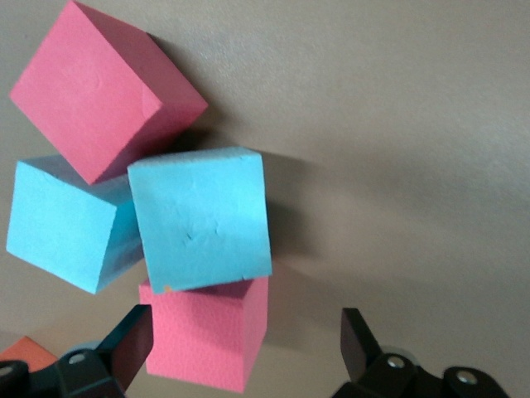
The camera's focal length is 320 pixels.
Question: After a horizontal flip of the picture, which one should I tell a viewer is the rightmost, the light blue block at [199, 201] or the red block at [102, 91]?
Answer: the red block

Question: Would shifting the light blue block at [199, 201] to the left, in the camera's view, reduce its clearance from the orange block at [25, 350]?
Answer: yes

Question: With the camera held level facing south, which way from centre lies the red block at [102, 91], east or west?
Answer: east

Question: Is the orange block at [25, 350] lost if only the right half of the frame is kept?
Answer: yes

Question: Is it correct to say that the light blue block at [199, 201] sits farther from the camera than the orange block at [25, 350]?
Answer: no

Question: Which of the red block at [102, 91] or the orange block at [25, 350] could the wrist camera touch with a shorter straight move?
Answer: the red block

